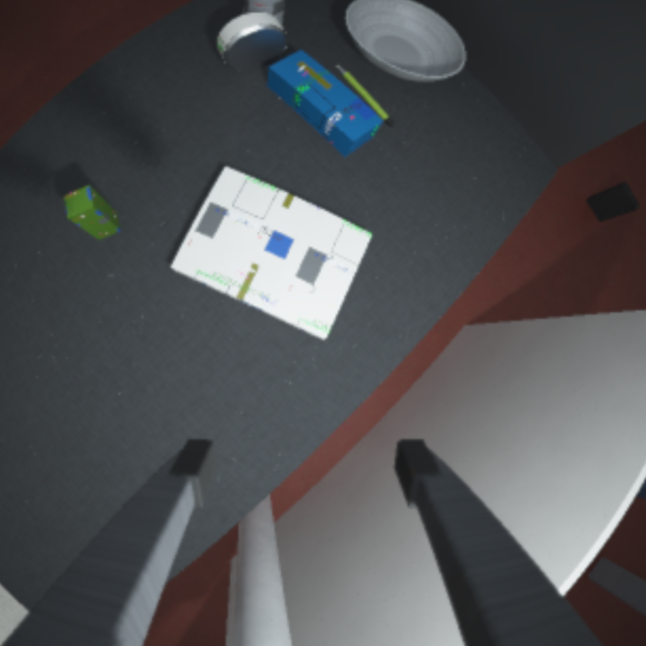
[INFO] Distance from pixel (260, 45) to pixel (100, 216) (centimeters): 28.3 cm
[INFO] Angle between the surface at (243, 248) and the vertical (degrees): 90°
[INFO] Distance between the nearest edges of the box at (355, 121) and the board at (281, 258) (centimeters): 8.6 cm
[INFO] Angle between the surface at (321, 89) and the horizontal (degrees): 0°
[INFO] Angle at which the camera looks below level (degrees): 79°
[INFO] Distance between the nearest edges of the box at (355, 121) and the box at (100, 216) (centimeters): 24.9 cm
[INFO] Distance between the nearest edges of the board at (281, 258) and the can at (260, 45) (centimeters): 15.1 cm
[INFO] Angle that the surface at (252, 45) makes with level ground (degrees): 90°
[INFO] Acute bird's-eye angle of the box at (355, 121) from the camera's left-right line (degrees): 47°
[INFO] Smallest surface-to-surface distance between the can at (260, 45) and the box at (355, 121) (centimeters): 1.8 cm
